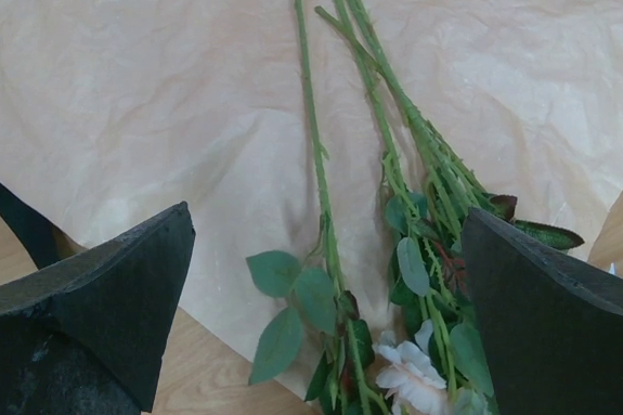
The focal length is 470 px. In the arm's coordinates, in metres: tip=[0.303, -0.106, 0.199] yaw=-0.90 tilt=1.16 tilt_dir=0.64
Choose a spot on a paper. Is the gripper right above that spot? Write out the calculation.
Paper: at (78, 31)
Going straight down, the gripper lands at: (304, 253)
Error right in the image ≈ -0.168 m
Error up in the image ≈ 0.151 m
Image right, in the arm's axes = (cos(yaw), sin(yaw)) = (cos(-0.90), sin(-0.90)) = (0.622, -0.783)
Image up, in the arm's axes = (-sin(yaw), cos(yaw)) = (0.783, 0.622)
Move = error right × image right + error up × image up = -0.168 × (0.622, -0.783) + 0.151 × (0.783, 0.622) = (0.014, 0.225) m
Goal = tip + move = (0.303, -0.106) + (0.014, 0.225) = (0.317, 0.119) m
Length of the move = √(0.014² + 0.225²) = 0.225 m
Lined up (within 0.02 m)? 0.225 ≥ 0.02, so no
